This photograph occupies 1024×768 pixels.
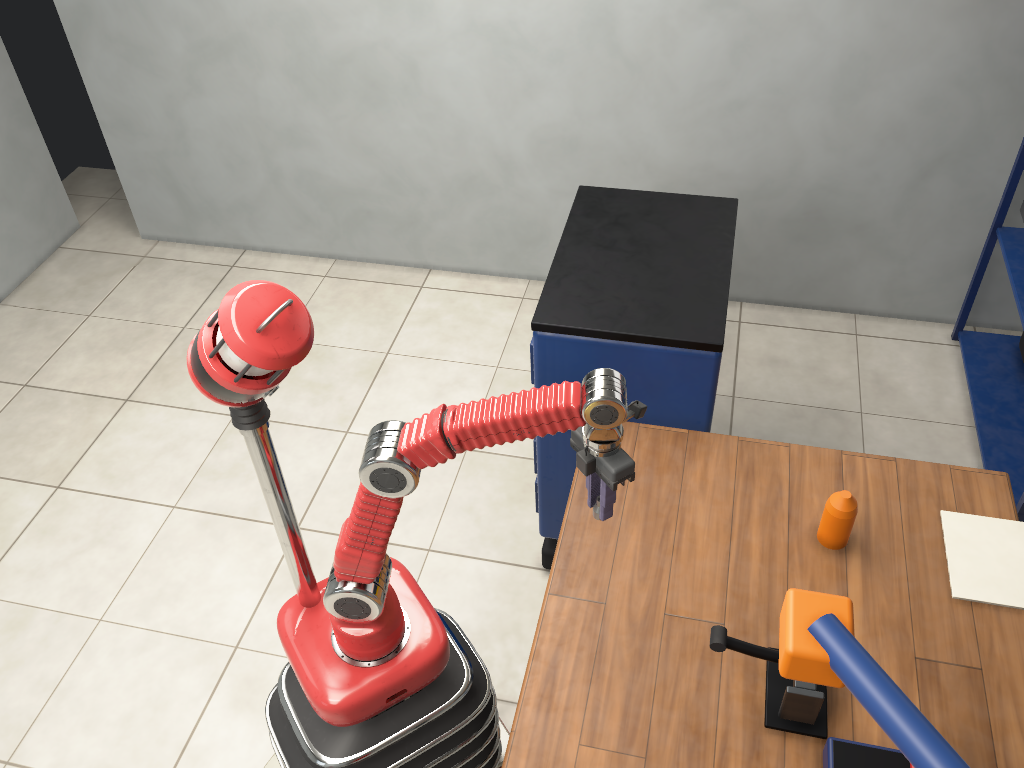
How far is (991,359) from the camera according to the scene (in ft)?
12.32

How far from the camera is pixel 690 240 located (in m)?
2.65

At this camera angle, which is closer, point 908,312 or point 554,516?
point 554,516

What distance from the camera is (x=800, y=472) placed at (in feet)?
7.51

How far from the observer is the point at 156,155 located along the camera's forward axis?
441.5cm

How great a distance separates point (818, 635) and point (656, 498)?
0.92 meters

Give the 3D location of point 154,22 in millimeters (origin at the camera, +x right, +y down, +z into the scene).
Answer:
(-1546, -1564, 3936)

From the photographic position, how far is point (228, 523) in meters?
3.34

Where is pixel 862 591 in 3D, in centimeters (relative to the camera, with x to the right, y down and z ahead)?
(77.9, 46.1, 202.2)

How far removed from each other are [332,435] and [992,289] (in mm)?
2832

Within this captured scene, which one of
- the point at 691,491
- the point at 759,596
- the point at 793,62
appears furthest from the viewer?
the point at 793,62

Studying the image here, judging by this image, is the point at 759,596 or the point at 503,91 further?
the point at 503,91

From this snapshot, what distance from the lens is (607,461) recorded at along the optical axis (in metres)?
1.53

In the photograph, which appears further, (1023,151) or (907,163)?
(907,163)

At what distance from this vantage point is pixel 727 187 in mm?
3828

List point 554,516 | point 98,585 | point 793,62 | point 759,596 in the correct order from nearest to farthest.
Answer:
point 759,596 < point 554,516 < point 98,585 < point 793,62

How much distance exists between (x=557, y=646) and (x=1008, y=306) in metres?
2.95

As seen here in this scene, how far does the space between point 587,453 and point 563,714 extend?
0.62 m

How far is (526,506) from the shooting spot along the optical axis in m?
3.34

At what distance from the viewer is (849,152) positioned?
360.5 cm

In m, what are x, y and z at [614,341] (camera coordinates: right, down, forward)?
(0.268, -0.111, 2.380)

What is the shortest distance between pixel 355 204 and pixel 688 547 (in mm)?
2780

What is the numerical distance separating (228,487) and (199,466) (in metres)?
0.18
